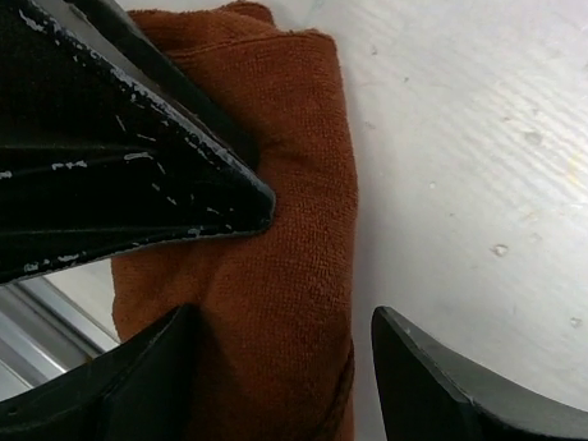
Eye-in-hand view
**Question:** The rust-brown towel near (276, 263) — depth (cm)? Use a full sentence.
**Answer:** The rust-brown towel near (276, 263) is at a depth of 13.2 cm.

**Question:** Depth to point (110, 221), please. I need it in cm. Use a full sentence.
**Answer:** The depth of point (110, 221) is 11.6 cm.

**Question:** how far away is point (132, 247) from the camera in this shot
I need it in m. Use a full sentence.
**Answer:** Point (132, 247) lies at roughly 0.118 m from the camera.

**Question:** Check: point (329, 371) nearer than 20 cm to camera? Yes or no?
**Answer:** yes

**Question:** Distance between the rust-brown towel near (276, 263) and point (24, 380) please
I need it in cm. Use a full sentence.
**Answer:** The distance from the rust-brown towel near (276, 263) to point (24, 380) is 15.2 cm.

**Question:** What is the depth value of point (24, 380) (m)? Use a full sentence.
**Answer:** Point (24, 380) is at a depth of 0.214 m.

